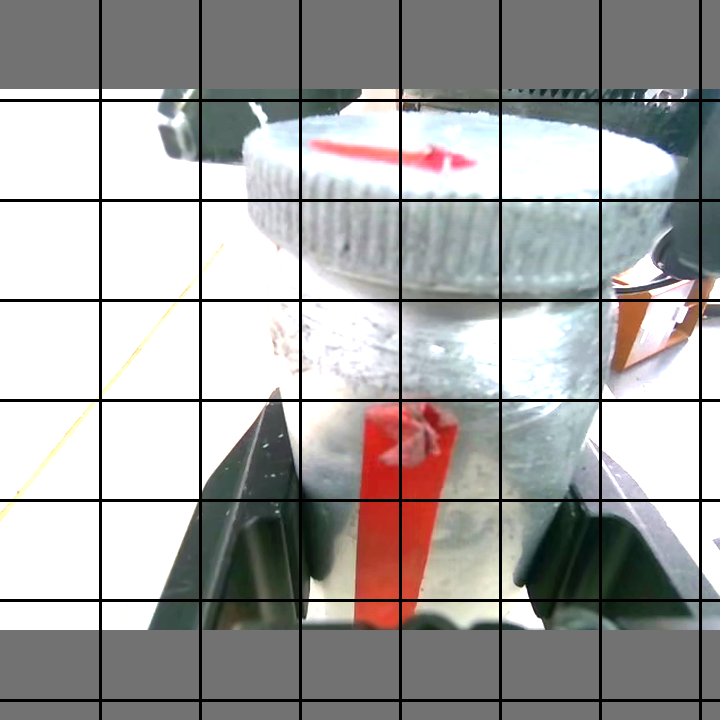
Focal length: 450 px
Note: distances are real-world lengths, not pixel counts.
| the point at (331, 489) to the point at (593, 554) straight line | 4 cm. |
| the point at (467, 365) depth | 5 cm. |
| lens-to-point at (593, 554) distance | 6 cm. |
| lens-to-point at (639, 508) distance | 6 cm. |
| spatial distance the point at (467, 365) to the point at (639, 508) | 3 cm. |
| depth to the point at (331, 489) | 6 cm. |
